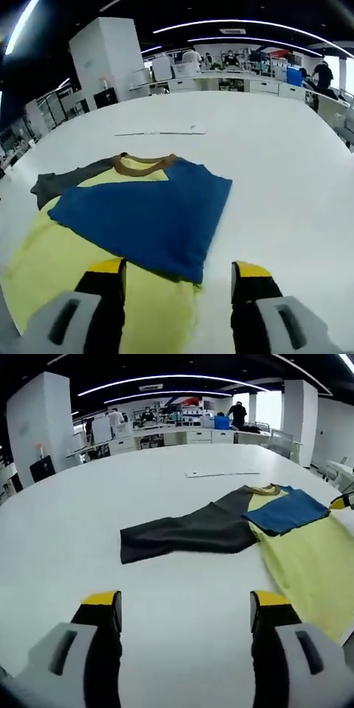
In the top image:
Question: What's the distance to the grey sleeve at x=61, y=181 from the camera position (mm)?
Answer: 321 mm.

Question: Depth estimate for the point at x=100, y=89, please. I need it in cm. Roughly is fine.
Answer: 231 cm.

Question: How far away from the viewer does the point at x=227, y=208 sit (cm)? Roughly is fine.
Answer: 19 cm.

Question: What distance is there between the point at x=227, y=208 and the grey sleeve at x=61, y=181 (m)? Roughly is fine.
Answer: 0.39 m.

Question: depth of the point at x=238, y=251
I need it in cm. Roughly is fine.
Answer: 14 cm.

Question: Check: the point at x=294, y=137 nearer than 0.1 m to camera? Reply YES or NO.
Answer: NO.

